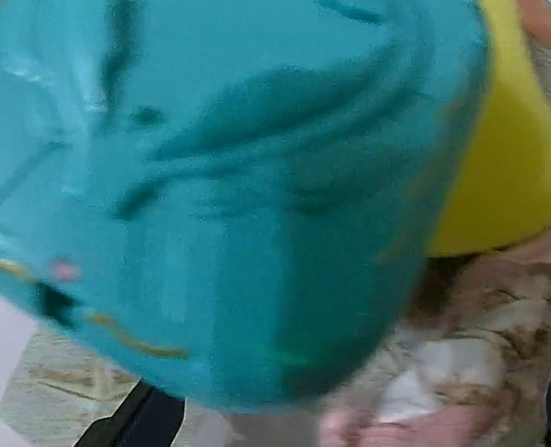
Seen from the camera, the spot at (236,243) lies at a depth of 5.2 cm.
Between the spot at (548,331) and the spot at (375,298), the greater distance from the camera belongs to the spot at (548,331).
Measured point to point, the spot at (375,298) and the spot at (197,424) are 10.1 cm apart.
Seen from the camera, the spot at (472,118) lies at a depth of 6.3 cm.
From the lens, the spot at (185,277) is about 5.1 cm away.
